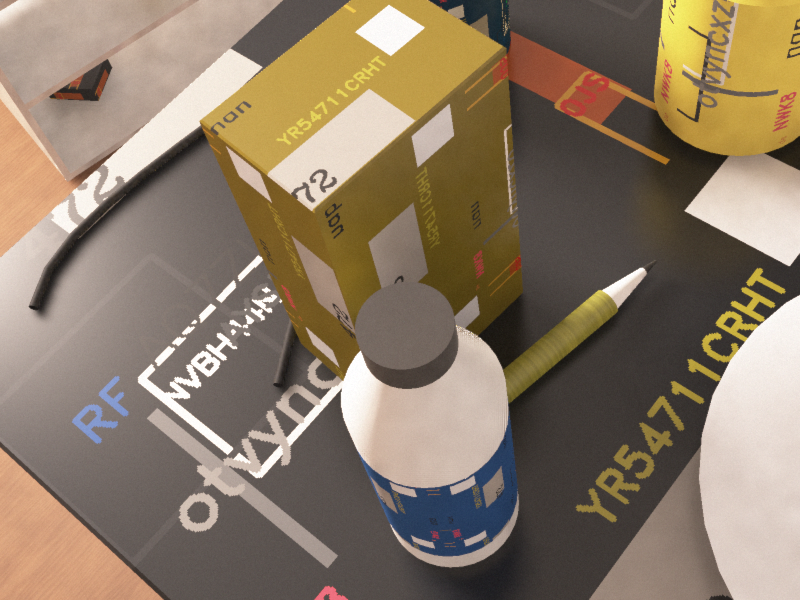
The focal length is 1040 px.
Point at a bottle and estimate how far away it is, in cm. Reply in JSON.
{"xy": [432, 426], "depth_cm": 32.5}
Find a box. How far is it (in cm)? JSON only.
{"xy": [377, 169], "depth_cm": 33.8}
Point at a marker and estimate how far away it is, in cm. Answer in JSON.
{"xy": [569, 333], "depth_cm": 46.0}
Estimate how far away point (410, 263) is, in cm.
39.1
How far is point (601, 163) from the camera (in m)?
0.520
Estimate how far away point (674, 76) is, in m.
0.487
